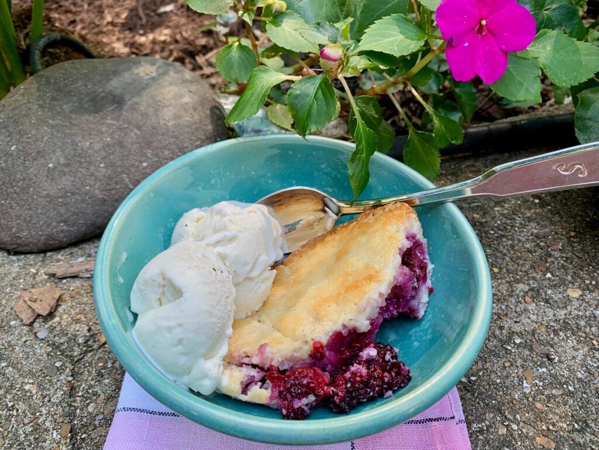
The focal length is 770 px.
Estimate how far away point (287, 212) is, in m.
0.35
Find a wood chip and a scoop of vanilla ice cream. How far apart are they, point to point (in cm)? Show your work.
Wood chip: pixel (72, 270), depth: about 38.5 cm
Scoop of vanilla ice cream: pixel (185, 313), depth: about 28.2 cm
Difference in the image plane: about 7.3 cm
Depth difference = 38.5 - 28.2 = 10.3 cm
Distance = sqrt(difference in the image plane^2 + depth difference^2) = sqrt(7.3^2 + 10.3^2) = 12.6 cm
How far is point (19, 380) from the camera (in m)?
0.34
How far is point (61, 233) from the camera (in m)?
0.40
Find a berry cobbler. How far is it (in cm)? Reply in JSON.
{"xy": [333, 319], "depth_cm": 29.2}
